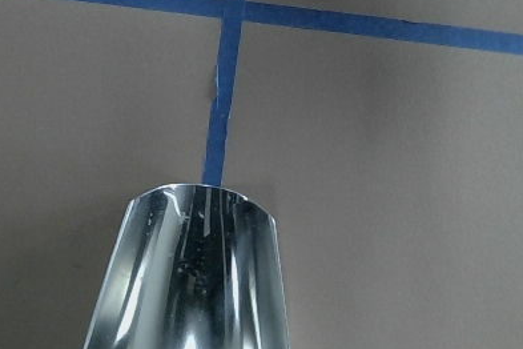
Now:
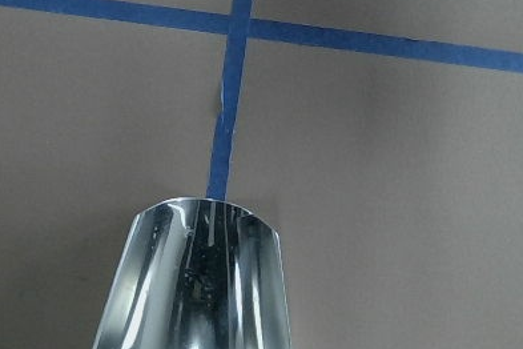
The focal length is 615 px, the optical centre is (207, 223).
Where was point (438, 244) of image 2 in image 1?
[437, 229]
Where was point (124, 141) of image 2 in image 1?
[118, 127]
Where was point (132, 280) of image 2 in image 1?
[127, 267]
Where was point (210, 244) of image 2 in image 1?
[206, 232]
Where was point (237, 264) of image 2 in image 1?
[233, 251]
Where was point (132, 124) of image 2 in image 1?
[126, 110]
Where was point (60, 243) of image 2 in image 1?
[54, 230]
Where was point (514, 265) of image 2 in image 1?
[514, 250]
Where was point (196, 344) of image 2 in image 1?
[192, 332]
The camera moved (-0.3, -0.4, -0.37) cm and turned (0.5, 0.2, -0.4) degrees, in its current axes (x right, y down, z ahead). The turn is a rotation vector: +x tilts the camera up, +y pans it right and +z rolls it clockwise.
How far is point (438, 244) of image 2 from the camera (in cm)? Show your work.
Match in image 1: (437, 229)
Lens distortion: small
Corrected for the turn = (437, 229) rotated by (-0.5, -0.2, 0.4) degrees = (435, 236)
Disparity in y = 236 - 244 = -8 px, too small to triangulate
Depth by eye ~ 32.2 cm
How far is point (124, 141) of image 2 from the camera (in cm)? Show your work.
Match in image 1: (118, 127)
Lens distortion: small
Corrected for the turn = (118, 127) rotated by (-0.5, -0.2, 0.4) degrees = (117, 132)
Disparity in y = 132 - 141 = -9 px, too small to triangulate
Depth by eye ~ 32.2 cm
